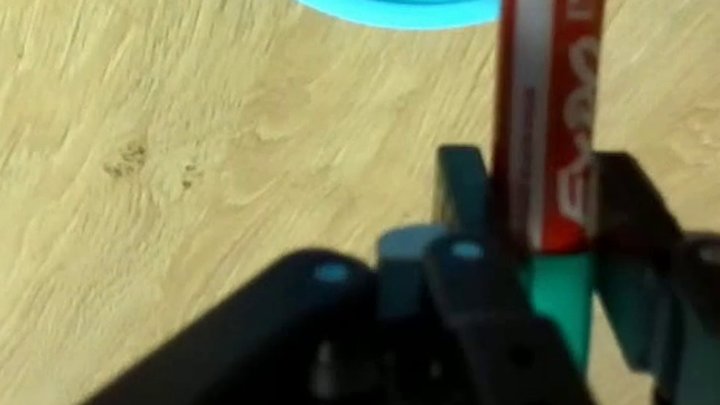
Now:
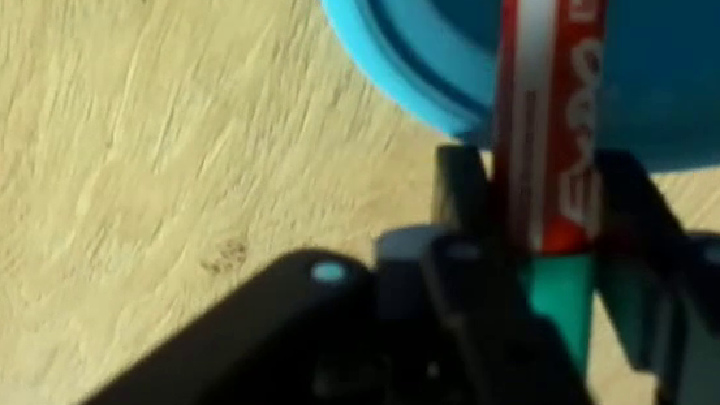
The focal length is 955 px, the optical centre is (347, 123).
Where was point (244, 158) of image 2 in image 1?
[143, 62]
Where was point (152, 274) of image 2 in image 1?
[60, 180]
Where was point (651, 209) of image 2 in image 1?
on the gripper
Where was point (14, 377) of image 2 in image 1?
out of view
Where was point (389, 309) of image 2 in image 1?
on the gripper
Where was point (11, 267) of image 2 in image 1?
out of view
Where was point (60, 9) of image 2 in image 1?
out of view
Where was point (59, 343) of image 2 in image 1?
out of view
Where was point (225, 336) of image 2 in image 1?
on the gripper
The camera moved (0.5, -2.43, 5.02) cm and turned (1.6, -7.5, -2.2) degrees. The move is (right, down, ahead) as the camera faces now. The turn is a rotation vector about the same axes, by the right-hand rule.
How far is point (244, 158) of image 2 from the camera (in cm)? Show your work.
Match in image 1: (143, 62)
Lens distortion: small
Corrected for the turn = (143, 62) rotated by (-1.6, 7.5, 2.2) degrees = (273, 84)
Disparity in y = 84 - 158 = -74 px
Pixels from centre = 84 - 123 = -39 px
Depth = (focal length × move down - pixels from centre × move ahead) / disparity = (955 × (-2.43) - (-39) × 5.02) / (-74) = (-2320.65 - (-195.78)) / (-74) = -2124.87 / (-74) = 28.7 cm
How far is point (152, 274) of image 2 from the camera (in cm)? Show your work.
Match in image 1: (60, 180)
Lens distortion: small
Corrected for the turn = (60, 180) rotated by (-1.6, 7.5, 2.2) degrees = (189, 196)
Disparity in y = 196 - 274 = -78 px
Pixels from centre = 196 - 123 = 73 px
Depth = (focal length × move down - pixels from centre × move ahead) / disparity = (955 × (-2.43) - 73 × 5.02) / (-78) = (-2320.65 - 366.46) / (-78) = -2687.11 / (-78) = 34.5 cm
